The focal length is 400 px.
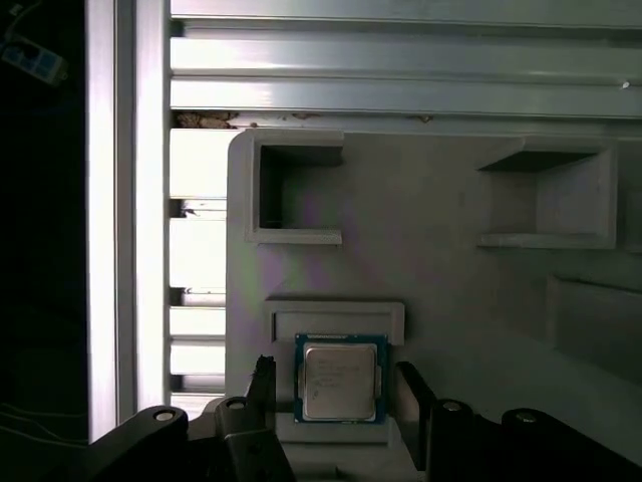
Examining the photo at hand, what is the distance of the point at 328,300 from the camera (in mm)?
173

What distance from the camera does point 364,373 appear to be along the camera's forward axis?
0.161 metres

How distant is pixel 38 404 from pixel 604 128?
50.65 inches

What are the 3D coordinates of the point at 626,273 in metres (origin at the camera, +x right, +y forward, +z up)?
(0.136, 0.174, -0.011)

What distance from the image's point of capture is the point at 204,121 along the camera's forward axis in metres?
0.181

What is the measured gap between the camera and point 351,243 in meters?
0.172

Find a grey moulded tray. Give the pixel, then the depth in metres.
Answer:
(431,252), 0.173 metres

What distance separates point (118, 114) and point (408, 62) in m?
0.132

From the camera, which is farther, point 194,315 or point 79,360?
point 79,360

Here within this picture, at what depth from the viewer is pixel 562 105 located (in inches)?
7.01

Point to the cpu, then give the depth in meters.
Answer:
(339, 378), 0.160 meters

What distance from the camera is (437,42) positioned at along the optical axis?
0.580 feet

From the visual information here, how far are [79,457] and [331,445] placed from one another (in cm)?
11.7

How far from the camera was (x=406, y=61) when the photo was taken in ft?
0.581

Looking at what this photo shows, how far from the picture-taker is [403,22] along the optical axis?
176 millimetres

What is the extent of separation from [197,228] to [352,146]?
7.8cm

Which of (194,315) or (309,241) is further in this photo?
(194,315)

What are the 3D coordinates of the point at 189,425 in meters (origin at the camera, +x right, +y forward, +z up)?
(-0.036, 0.108, -0.048)

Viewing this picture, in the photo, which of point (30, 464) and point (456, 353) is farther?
point (30, 464)
